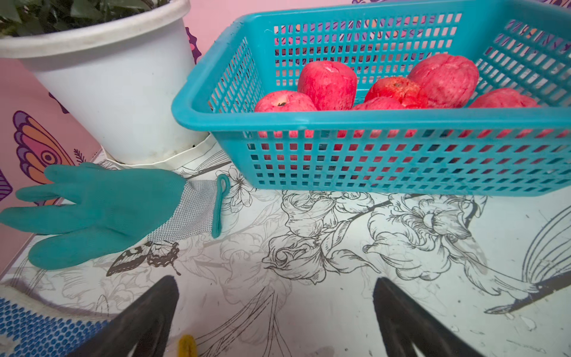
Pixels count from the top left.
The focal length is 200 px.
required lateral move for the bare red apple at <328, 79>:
Right
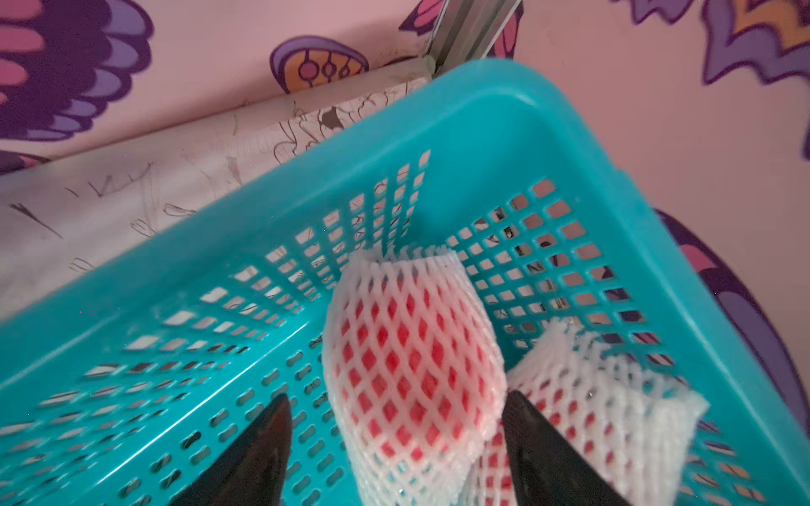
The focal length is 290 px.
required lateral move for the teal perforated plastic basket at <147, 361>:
Left
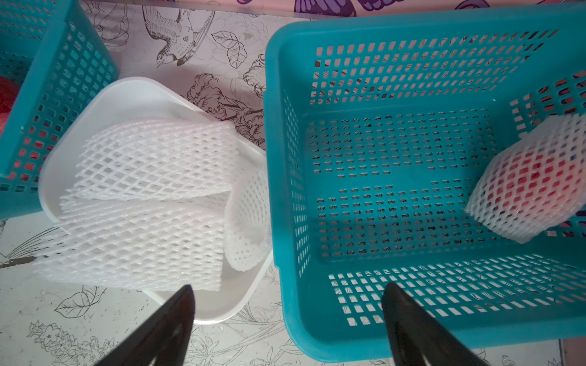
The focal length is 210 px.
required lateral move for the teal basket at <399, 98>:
Right
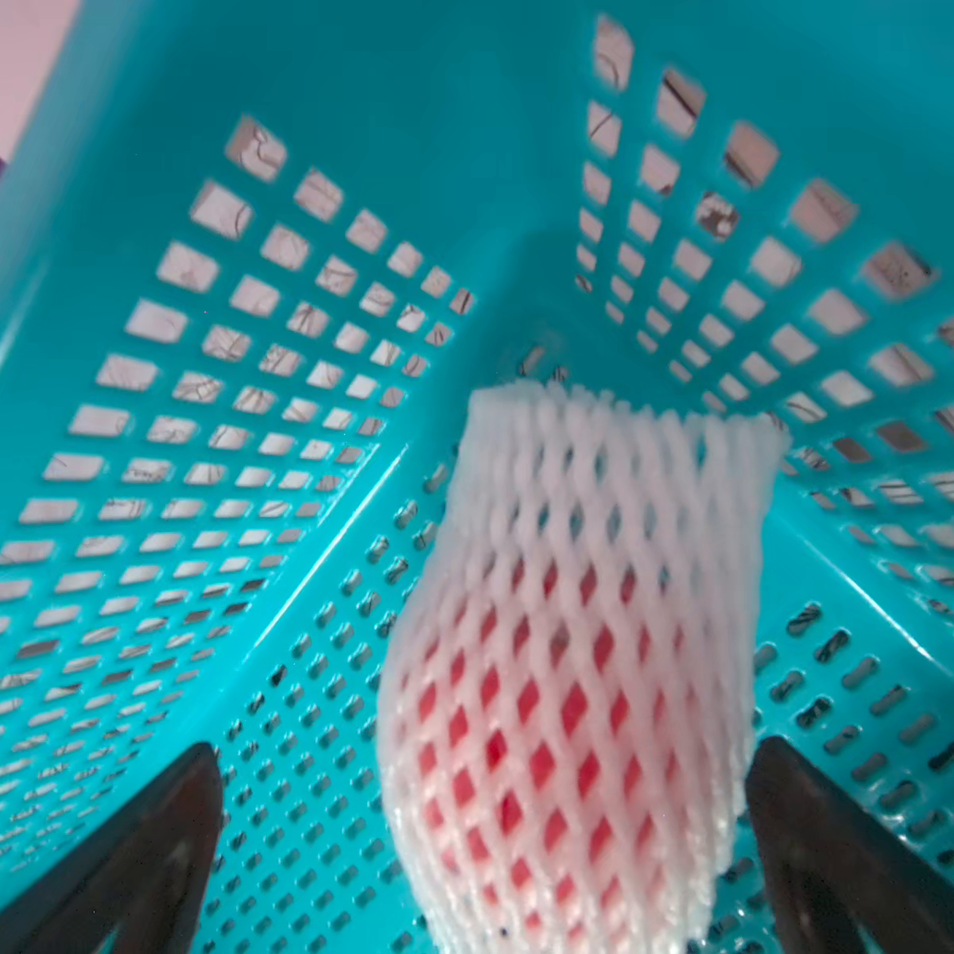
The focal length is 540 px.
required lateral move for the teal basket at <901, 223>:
Right
